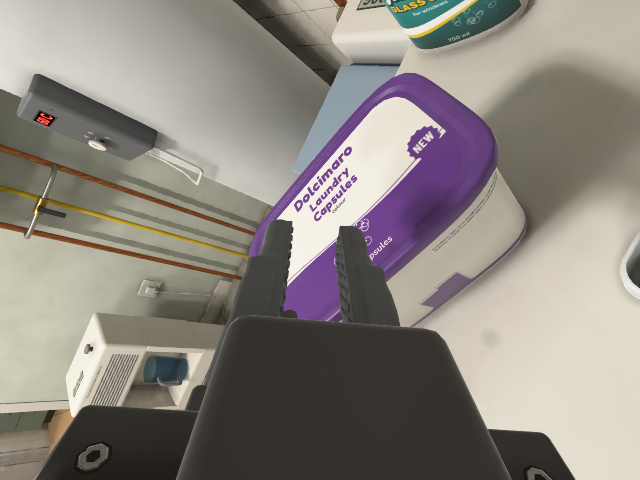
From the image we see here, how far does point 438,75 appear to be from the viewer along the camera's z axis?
352mm

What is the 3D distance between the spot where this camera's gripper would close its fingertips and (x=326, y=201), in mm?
76

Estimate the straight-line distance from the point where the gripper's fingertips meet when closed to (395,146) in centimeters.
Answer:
8.6

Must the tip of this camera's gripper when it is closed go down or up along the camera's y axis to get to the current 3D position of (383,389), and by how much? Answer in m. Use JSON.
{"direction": "down", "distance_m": 0.018}

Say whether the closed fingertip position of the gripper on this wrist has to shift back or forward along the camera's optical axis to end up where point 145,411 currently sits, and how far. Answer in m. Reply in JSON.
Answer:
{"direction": "back", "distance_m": 0.110}

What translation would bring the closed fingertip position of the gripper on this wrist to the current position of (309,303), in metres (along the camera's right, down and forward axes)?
(-0.004, 0.041, 0.058)

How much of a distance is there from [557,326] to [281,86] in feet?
3.385

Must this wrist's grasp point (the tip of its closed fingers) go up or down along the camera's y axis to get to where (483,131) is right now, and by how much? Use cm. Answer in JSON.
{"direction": "up", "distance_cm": 5.4}

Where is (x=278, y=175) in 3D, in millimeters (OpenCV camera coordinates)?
(-144, -224, 1222)

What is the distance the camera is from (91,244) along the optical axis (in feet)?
4.663

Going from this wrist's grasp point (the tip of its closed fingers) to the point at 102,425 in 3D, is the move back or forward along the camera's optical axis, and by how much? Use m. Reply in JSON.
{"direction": "back", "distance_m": 0.113}

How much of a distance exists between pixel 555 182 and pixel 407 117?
131 mm

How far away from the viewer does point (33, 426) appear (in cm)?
329.3

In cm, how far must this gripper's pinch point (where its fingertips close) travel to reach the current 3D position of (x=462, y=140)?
9.4

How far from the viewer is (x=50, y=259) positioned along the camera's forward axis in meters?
1.416

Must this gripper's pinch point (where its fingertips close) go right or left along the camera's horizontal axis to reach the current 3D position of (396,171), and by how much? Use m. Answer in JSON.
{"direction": "right", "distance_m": 0.048}

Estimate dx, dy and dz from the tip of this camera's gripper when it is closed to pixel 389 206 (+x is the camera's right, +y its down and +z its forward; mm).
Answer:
(43, -19, 35)

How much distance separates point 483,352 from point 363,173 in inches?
6.28

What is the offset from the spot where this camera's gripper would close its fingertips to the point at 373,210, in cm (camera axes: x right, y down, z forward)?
(3.5, -1.7, 4.2)

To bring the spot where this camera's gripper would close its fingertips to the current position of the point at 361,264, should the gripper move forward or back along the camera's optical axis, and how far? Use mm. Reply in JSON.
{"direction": "back", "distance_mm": 38}
